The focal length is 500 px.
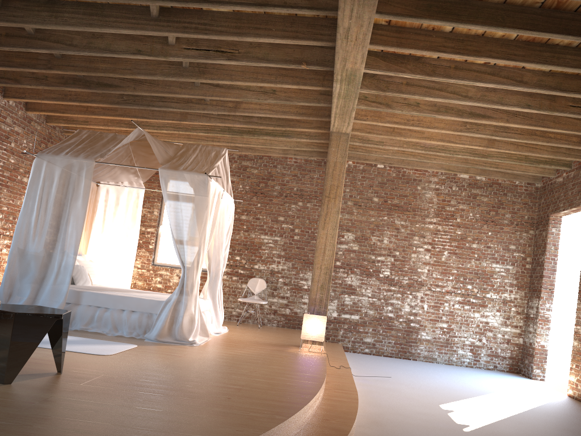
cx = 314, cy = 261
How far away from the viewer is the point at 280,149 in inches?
385

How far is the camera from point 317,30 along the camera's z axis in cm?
507

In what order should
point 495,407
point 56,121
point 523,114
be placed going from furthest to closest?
point 56,121
point 523,114
point 495,407

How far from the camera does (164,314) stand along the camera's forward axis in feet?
19.9

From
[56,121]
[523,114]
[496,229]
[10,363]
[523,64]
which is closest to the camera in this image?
[10,363]

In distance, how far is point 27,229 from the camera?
617cm

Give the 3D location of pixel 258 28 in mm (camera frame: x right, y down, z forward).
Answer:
(-589, -2362, 5084)

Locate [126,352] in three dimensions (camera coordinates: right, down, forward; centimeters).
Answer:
(-192, 92, 509)

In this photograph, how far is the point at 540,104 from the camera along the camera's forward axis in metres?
6.20

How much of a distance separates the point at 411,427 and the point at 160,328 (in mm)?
3125

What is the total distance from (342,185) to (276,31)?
2.53m

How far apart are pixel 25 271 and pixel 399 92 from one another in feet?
16.8

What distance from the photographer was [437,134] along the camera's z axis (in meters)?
7.98

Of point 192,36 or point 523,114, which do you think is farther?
point 523,114

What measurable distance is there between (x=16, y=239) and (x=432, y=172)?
7.13 m

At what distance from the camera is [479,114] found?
6.80 m

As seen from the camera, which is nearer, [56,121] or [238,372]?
[238,372]

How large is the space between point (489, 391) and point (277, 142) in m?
5.54

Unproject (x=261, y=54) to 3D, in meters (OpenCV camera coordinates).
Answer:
(-0.62, -2.34, 5.67)

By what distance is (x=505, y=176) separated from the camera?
9.71 m

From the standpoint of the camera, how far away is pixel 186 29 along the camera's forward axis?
5.09 m

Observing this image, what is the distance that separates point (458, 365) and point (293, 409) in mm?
6691
